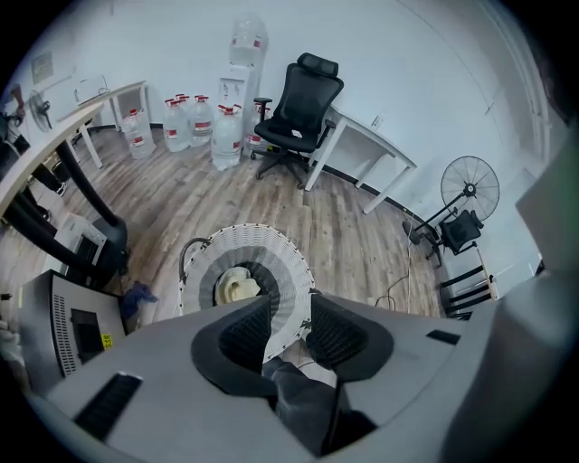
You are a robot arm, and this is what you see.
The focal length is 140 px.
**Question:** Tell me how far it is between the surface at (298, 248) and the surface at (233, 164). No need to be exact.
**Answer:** 113 centimetres.

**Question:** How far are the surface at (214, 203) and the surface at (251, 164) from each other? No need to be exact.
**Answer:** 70 centimetres.

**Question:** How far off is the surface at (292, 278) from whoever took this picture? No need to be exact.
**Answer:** 56 centimetres.

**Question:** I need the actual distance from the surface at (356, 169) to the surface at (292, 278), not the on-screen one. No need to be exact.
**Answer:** 186 centimetres.

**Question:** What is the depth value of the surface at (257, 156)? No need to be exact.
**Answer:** 156 centimetres.

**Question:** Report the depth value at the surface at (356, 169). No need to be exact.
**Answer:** 176 centimetres.

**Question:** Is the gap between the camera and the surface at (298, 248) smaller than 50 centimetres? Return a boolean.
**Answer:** False

